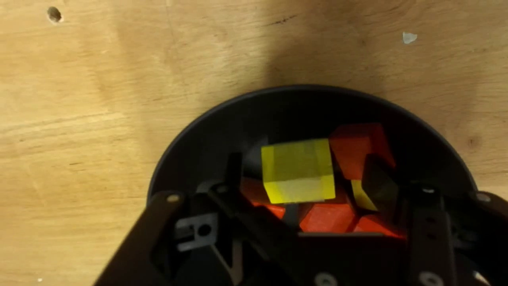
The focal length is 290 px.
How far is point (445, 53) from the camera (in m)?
0.169
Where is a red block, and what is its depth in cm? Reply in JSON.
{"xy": [353, 151], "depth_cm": 15.7}
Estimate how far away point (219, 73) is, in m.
0.193
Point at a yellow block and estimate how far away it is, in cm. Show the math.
Pixel: (297, 170)
Edges: (262, 176), (333, 168)
Span in the image = sqrt((333 - 262)**2 + (176 - 168)**2) = 71 px
Physical span ~ 3.7 cm
Depth = focal length * physical span / span in the image = 290 * 3.7 / 71 = 15.1 cm
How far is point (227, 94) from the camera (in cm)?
19.8
